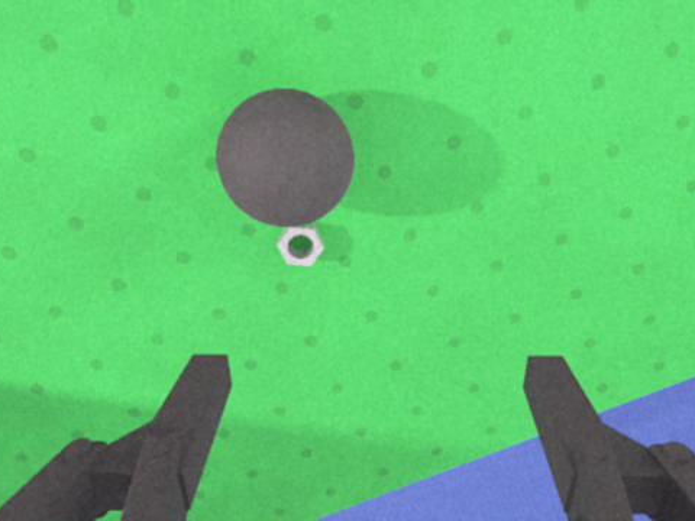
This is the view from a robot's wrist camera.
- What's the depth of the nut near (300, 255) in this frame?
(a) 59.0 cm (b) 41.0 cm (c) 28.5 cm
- c
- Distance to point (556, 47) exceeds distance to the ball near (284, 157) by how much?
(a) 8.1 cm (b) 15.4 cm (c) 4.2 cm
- c
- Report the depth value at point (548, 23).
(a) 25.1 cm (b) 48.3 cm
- a
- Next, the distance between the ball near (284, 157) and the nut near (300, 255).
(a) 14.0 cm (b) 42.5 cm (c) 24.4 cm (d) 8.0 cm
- d
